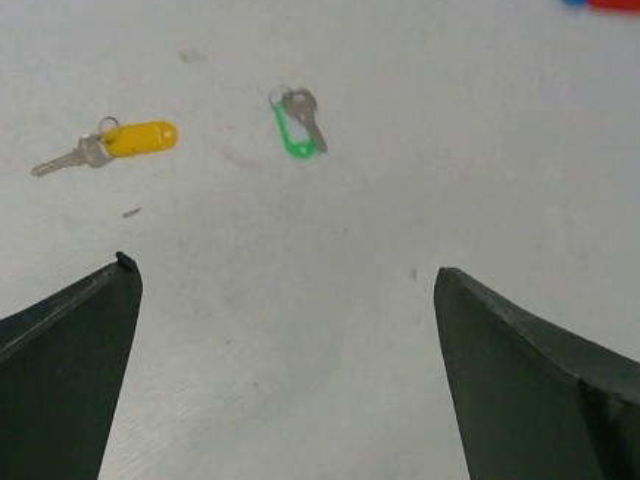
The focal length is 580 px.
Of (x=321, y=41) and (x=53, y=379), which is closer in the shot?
(x=53, y=379)

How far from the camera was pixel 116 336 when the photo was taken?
0.14m

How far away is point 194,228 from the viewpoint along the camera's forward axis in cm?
36.7

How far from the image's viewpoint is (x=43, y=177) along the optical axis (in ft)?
1.19

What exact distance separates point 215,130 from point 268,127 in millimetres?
37

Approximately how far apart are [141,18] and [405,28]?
0.20m

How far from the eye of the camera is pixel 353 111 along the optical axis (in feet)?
1.38

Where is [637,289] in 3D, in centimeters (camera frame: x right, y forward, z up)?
(21.9, 40.5, -3.4)

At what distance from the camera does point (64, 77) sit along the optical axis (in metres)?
0.39

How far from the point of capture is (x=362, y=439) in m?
0.34

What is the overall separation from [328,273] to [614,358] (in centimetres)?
28.3

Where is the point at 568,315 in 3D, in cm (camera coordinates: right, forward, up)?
(16.4, 38.8, -5.0)

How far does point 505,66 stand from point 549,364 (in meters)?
0.42

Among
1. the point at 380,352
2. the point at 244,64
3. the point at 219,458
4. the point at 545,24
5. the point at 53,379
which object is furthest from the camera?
the point at 545,24

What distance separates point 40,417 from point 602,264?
0.39m

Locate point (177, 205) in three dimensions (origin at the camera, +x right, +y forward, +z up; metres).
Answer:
(-0.092, 0.371, 0.022)

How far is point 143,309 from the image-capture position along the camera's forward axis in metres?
0.34

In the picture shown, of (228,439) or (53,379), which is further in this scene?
(228,439)

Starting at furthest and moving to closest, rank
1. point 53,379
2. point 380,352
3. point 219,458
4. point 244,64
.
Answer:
point 244,64, point 380,352, point 219,458, point 53,379

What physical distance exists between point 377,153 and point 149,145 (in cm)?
15.7

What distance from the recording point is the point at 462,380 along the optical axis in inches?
4.99

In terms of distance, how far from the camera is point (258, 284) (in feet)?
1.18

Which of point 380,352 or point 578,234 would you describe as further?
point 578,234
